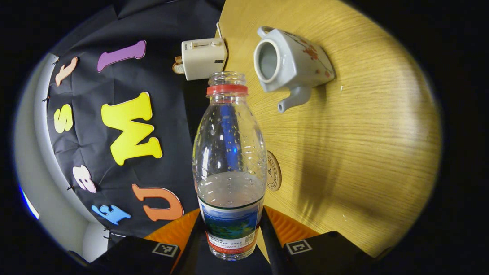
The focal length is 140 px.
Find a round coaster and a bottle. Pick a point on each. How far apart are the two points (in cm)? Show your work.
Round coaster: pixel (275, 174), depth ~ 32.4 cm
Bottle: pixel (229, 149), depth ~ 8.4 cm
Gap in the image plane ~ 12.1 cm
Depth gap = 32.4 - 8.4 = 24.0 cm
Distance = sqrt(gap in the image plane**2 + depth gap**2) = sqrt(12.1**2 + 24.0**2) = 26.9 cm
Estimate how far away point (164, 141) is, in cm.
57.6
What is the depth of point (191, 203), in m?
0.669
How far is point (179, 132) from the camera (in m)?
0.579
